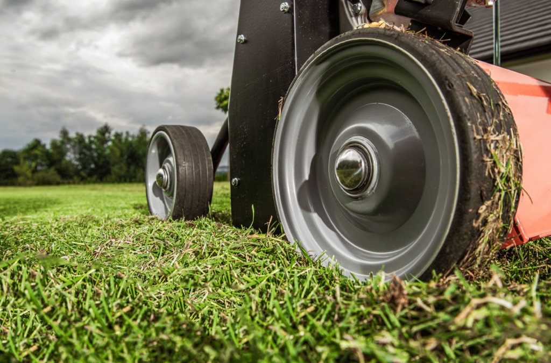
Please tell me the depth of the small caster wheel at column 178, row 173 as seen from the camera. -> Around 0.977 metres.
